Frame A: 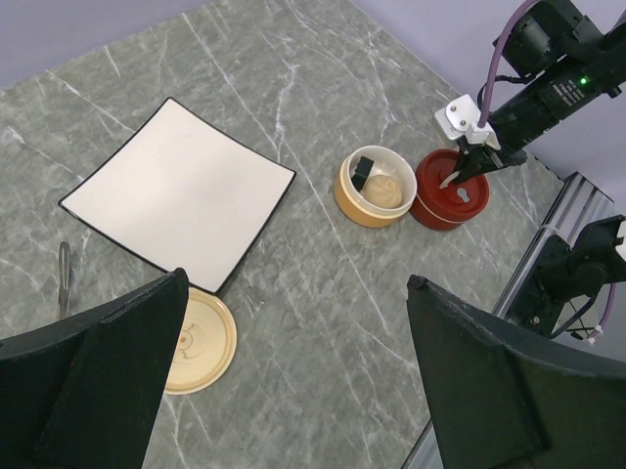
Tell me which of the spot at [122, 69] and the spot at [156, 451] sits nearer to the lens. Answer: In the depth comparison of the spot at [122, 69] and the spot at [156, 451], the closer one is the spot at [156, 451].
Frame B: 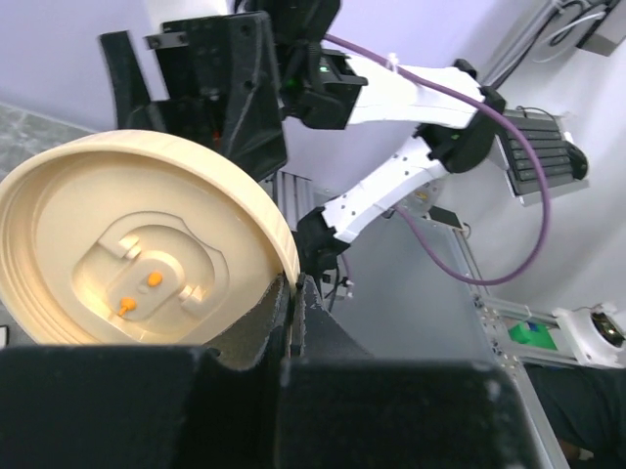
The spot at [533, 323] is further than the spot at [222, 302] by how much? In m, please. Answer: The additional distance from the camera to the spot at [533, 323], beyond the spot at [222, 302], is 0.811 m.
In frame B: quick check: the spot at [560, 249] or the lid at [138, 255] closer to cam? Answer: Of the spot at [560, 249] and the lid at [138, 255], the shallower in depth is the lid at [138, 255].
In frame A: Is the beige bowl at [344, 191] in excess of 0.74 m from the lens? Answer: No.
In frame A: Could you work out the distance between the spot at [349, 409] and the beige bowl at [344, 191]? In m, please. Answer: The spot at [349, 409] and the beige bowl at [344, 191] sit about 0.283 m from each other.
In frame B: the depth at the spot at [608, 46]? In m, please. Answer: Relative to the camera, the spot at [608, 46] sits at a depth of 0.724 m.
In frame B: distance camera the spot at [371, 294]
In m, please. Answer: The estimated depth of the spot at [371, 294] from the camera is 0.787 m.
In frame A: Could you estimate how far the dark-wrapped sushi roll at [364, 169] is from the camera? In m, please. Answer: Along the camera's viewing axis, the dark-wrapped sushi roll at [364, 169] is 0.544 m out.
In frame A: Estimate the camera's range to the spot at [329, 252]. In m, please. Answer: The depth of the spot at [329, 252] is 0.537 m.
